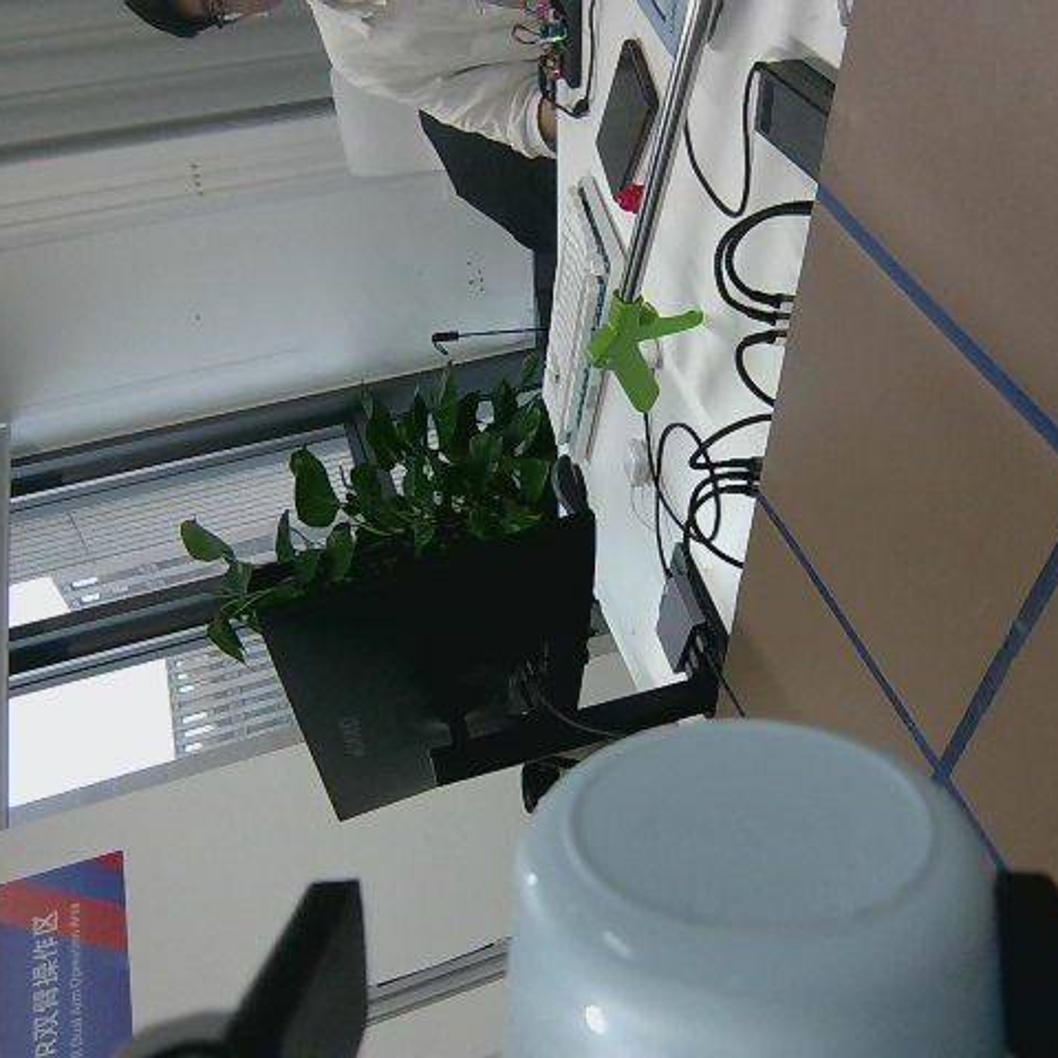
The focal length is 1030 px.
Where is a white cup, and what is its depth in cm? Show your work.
Location: (746, 887)
Opposite edges: (516, 889), (990, 889)
Span in the image = 990 − 516 = 474 px
Real span ≈ 5.8 cm
Distance from the camera = focal length × real span ÷ span in the image = 1030 × 5.8 ÷ 474 = 12.6 cm
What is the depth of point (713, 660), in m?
1.113
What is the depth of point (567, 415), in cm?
139.1
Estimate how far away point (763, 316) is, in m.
0.717
